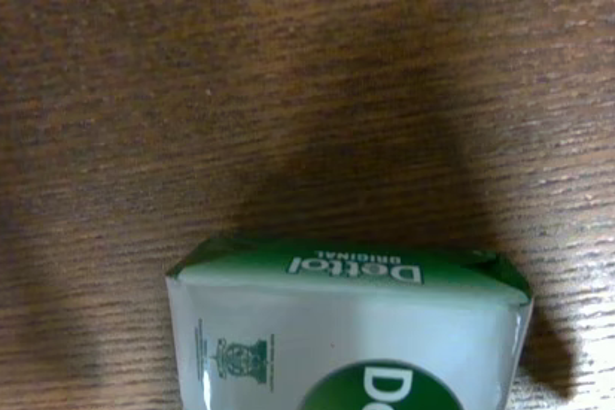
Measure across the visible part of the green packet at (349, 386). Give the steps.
Actual size ≈ 5.3 cm
Opposite edges: (180, 386), (508, 386)
Apparent size = 508 - 180 = 328 px
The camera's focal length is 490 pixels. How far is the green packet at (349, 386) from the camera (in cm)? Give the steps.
Depth = focal length * actual size / apparent size = 490 * 5.3 / 328 = 7.9 cm
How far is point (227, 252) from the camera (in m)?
0.08
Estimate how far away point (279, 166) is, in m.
0.09
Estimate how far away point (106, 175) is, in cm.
9.3
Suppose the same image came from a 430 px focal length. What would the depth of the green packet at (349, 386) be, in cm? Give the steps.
Depth = focal length * actual size / apparent size = 430 * 5.3 / 328 = 6.9 cm
